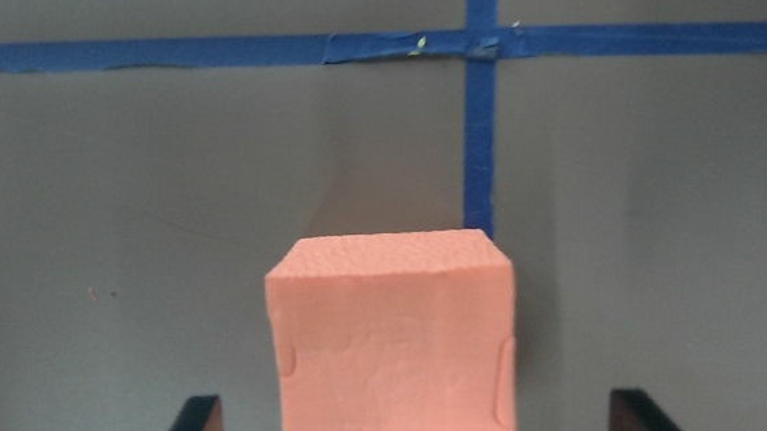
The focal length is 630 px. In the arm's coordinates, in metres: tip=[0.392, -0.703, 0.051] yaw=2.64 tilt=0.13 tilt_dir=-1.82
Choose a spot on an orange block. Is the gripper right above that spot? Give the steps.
Orange block: at (393, 323)
Spot straight below the gripper: (411, 407)
Offset right in the image: about -0.004 m
Offset up in the image: about 0.024 m
Image right, in the arm's axes = (cos(yaw), sin(yaw)) = (cos(2.64), sin(2.64)) = (-0.877, 0.481)
Image up, in the arm's axes = (-sin(yaw), cos(yaw)) = (-0.481, -0.877)
Move = offset right * image right + offset up * image up = -0.004 * (-0.877, 0.481) + 0.024 * (-0.481, -0.877) = (-0.008, -0.023) m
New position = tip + move = (0.392, -0.703) + (-0.008, -0.023) = (0.384, -0.726) m
Length of the move = sqrt((-0.008)^2 + (-0.023)^2) = 0.024 m
Lined up (within 0.02 m)? 0.024 >= 0.02, so no
